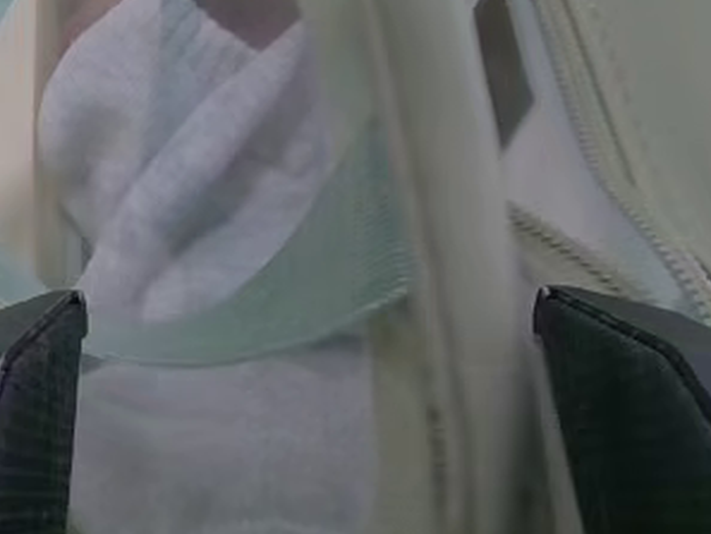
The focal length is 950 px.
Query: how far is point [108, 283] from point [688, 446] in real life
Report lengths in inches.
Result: 5.0
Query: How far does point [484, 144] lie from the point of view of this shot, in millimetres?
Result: 102
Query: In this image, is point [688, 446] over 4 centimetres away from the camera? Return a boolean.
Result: true
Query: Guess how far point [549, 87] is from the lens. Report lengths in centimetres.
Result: 12.0
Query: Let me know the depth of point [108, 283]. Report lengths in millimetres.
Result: 178
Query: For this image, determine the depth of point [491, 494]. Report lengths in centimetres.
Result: 8.8
